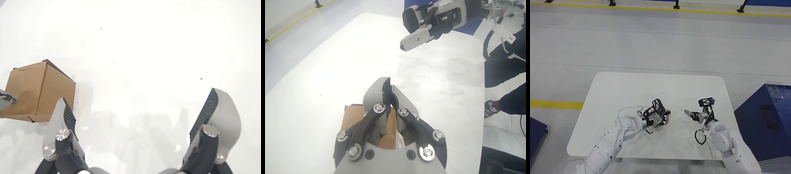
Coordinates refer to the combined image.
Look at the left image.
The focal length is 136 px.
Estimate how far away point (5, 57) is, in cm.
37.4
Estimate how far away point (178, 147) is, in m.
0.207
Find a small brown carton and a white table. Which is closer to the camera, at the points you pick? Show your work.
Small brown carton: pixel (36, 94), depth: about 19.6 cm
White table: pixel (172, 31), depth: about 28.6 cm
Comparison: 19.6 < 28.6
Answer: small brown carton
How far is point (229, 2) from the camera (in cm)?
28.1
